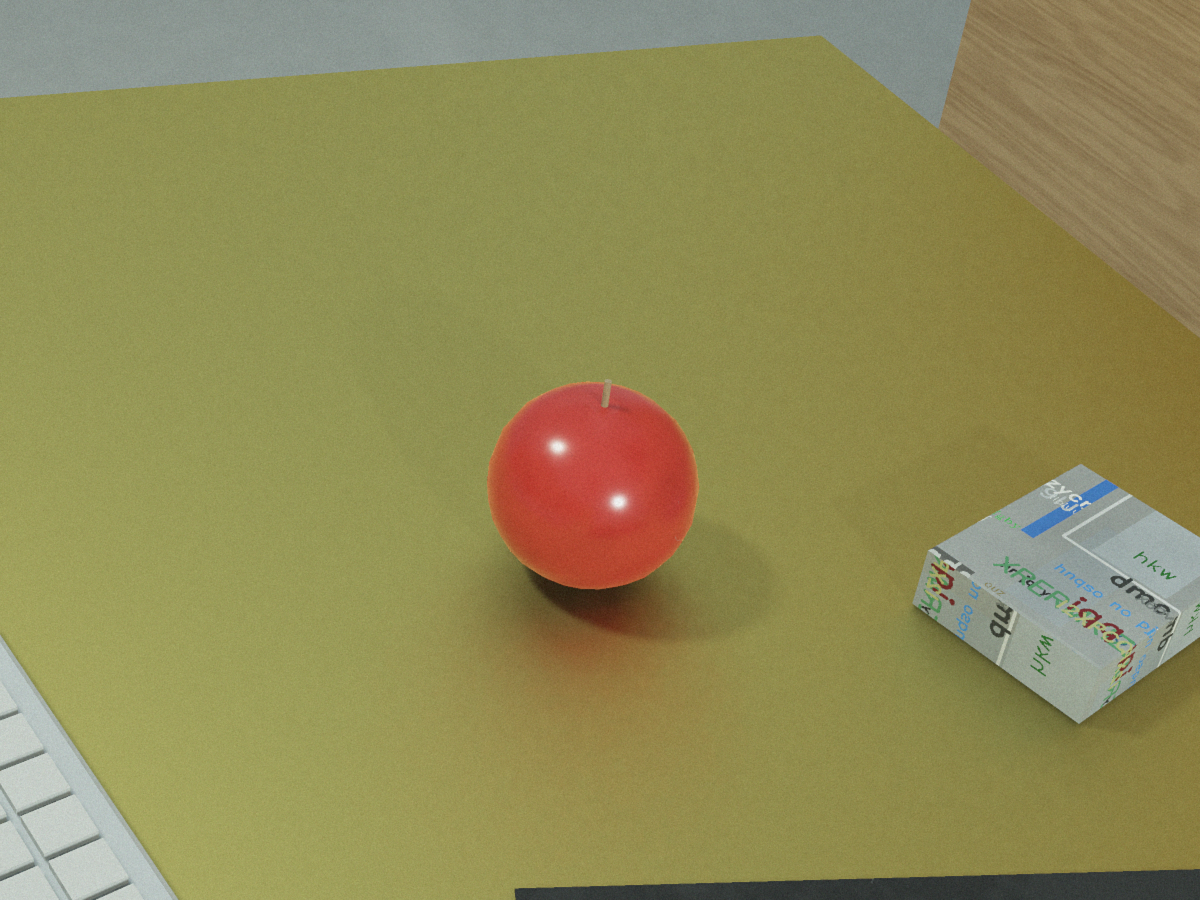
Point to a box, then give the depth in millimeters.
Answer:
(1069, 590), 614 millimeters

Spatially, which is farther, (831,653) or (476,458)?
(476,458)

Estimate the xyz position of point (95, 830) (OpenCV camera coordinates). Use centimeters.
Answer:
(-14.2, 10.7, 49.0)

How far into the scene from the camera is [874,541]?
66.8cm

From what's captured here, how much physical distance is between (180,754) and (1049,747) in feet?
0.940

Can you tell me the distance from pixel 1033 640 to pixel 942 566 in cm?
4.2

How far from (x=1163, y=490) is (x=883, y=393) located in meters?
0.123

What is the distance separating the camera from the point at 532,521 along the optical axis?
1.932ft

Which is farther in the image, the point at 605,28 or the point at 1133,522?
the point at 605,28

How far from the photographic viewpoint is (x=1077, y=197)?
1.064 metres

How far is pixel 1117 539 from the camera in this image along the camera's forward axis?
642 millimetres

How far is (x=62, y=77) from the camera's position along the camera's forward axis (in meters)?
2.746

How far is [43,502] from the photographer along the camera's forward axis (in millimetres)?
628

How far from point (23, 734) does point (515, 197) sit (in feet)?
1.384

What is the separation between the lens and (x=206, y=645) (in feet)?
1.900

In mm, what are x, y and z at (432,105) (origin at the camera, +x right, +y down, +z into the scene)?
(-90, -185, 931)

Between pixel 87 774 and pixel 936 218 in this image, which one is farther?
pixel 936 218

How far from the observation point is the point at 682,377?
74.5cm
